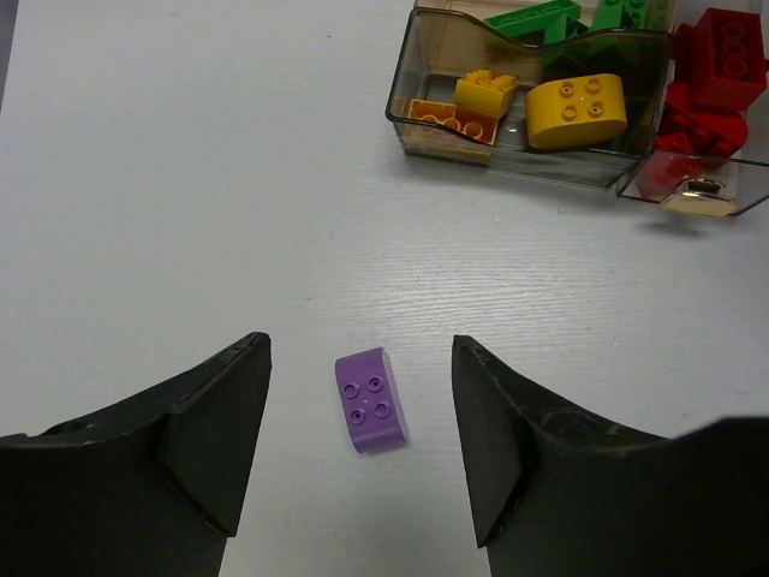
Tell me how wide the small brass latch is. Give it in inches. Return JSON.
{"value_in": 0.9}
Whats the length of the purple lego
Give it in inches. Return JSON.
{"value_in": 2.4}
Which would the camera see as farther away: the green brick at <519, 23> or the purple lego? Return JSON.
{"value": "green brick"}
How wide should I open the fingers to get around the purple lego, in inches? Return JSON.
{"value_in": 1.4}
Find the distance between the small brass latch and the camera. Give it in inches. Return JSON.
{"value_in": 11.0}
